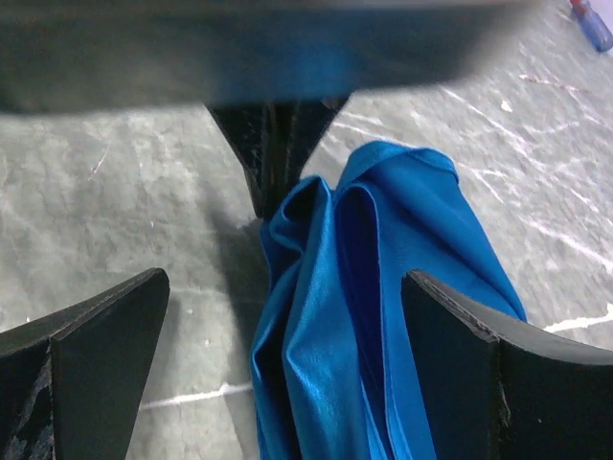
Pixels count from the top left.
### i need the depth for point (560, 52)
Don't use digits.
forty-six centimetres

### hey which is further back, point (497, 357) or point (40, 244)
point (40, 244)

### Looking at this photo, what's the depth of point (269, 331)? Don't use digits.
fifteen centimetres

